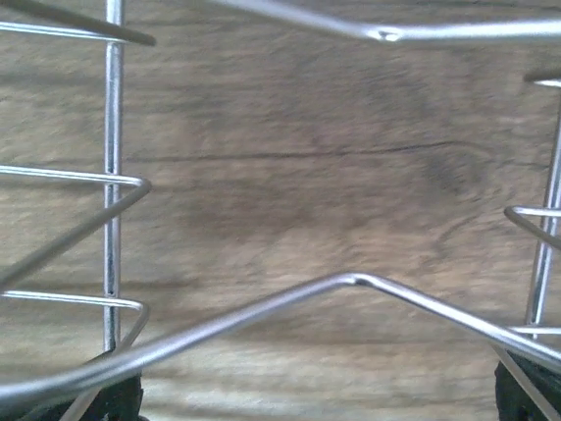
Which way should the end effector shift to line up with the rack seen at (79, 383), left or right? Left
